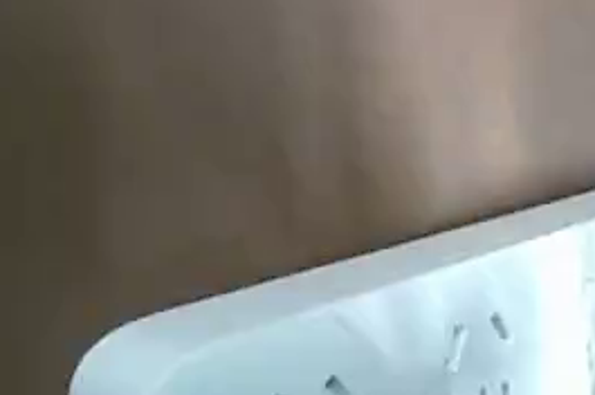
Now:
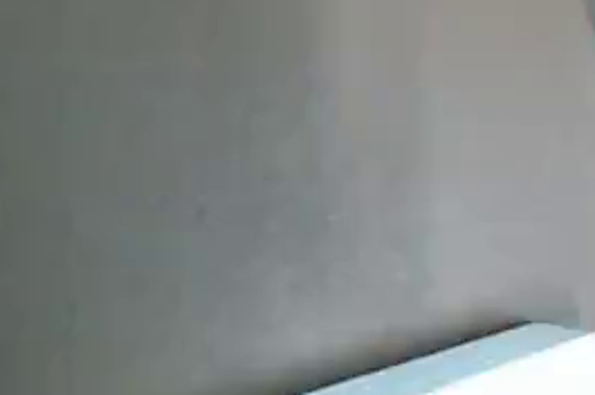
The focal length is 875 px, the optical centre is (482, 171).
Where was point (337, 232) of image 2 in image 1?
[431, 54]
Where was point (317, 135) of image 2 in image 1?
out of view
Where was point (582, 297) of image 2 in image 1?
out of view
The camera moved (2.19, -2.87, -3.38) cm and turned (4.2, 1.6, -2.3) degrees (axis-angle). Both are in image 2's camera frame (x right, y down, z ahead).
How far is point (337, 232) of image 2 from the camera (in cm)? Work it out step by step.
Same point in image 1: (431, 54)
Lens distortion: small
Corrected for the turn = (431, 54) rotated by (-4.2, -1.6, 2.3) degrees = (410, 116)
Shift in y = 116 - 232 = -116 px
Pixels from centre = 116 - 171 = -55 px
Depth = (focal length * move down - pixels from centre * move ahead) / shift = (875 * (-2.87) - (-55) * (-3.38)) / (-116) = (-2511.25 - 185.9) / (-116) = -2697.15 / (-116) = 23.3 cm
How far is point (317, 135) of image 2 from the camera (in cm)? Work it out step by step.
Same point in image 1: out of view, so can't triangulate
Depth by eye: about 22.8 cm
